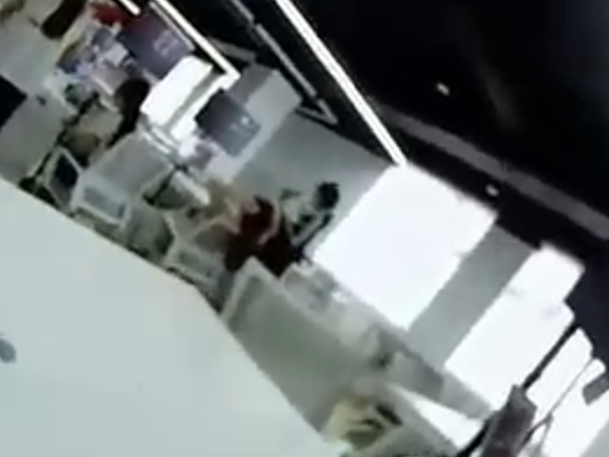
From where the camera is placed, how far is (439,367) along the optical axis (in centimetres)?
459.5

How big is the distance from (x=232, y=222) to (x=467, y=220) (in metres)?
3.05

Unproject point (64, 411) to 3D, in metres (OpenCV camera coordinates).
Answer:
(-0.271, 0.190, 0.469)

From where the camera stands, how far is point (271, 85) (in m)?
6.40

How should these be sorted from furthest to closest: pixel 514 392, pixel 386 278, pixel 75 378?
pixel 386 278, pixel 514 392, pixel 75 378

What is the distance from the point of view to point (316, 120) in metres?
6.73

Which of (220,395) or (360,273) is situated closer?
(220,395)

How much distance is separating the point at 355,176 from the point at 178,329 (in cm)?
520.1

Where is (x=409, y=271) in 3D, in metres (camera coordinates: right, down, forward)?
(1.134, 0.467, 5.251)

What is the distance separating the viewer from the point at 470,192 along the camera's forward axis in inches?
209.43

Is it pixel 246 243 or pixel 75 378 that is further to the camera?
pixel 246 243

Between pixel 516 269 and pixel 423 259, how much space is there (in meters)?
1.02

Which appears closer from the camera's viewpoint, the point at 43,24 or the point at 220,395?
the point at 220,395

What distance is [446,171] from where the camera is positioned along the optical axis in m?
5.39

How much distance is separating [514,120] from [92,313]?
357.2cm

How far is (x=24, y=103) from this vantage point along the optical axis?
2497 millimetres

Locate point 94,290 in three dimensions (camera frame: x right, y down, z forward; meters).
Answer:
(-0.379, 0.102, 0.823)

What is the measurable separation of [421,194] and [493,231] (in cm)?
99.2

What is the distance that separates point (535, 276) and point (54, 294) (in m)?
4.78

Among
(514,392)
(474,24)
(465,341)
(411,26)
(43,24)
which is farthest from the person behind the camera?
(465,341)

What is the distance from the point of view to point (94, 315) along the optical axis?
2.418ft

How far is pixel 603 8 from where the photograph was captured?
1956mm

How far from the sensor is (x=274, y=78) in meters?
6.39
